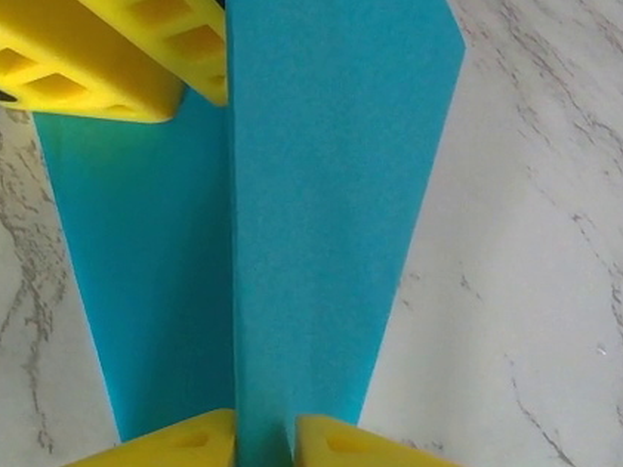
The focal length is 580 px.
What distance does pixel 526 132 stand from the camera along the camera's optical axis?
0.618 ft

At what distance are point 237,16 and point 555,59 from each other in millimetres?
168

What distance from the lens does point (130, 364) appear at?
106 mm

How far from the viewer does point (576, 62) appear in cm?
22.1

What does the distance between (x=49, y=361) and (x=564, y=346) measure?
0.12 metres

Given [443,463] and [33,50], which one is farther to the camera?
[33,50]

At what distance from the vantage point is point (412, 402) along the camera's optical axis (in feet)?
0.41

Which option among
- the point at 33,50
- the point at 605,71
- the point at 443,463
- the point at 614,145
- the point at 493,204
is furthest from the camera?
the point at 605,71

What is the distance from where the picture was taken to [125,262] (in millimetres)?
114

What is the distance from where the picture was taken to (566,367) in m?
0.15

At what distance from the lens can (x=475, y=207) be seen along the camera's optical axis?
0.534ft

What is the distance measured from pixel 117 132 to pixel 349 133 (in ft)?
0.18

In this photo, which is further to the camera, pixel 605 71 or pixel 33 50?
pixel 605 71

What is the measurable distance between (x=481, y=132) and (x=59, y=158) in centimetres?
12.2

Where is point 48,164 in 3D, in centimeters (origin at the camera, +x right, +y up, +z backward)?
(-5.7, 1.5, -12.1)

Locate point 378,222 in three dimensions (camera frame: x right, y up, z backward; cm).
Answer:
(1.6, 0.3, -14.0)

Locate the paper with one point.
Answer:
[326,80]

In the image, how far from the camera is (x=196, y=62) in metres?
0.11
